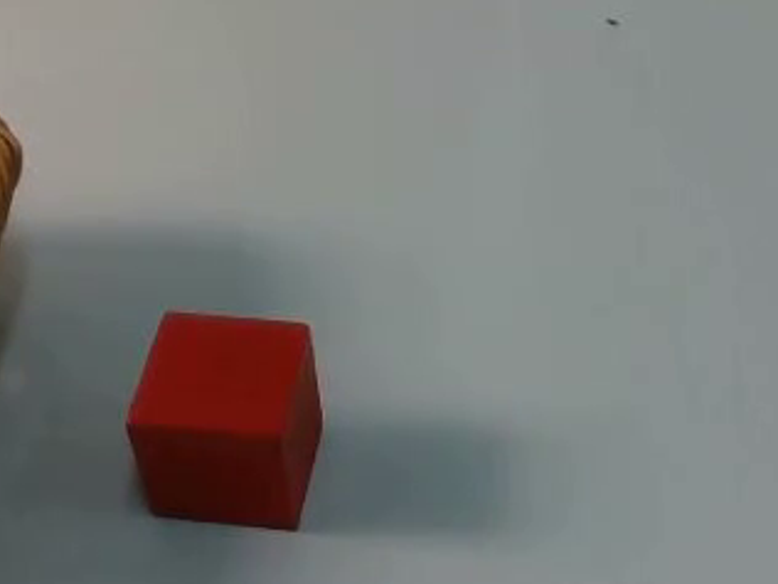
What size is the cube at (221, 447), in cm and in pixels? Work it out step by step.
Physical size ≈ 6.5 cm
Opposite edges: (214, 520), (235, 317)
Size in the image = √((235 - 214)² + (520 - 317)²) = 204 px
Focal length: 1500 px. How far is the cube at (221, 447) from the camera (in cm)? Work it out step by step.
Distance from the camera = focal length × physical size / size in the image = 1500 × 6.5 / 204 = 47.8 cm
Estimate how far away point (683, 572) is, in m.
0.462
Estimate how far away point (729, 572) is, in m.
0.462
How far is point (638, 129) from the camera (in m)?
0.611
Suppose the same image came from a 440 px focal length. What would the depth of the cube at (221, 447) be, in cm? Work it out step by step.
Distance from the camera = focal length × physical size / size in the image = 440 × 6.5 / 204 = 14.0 cm
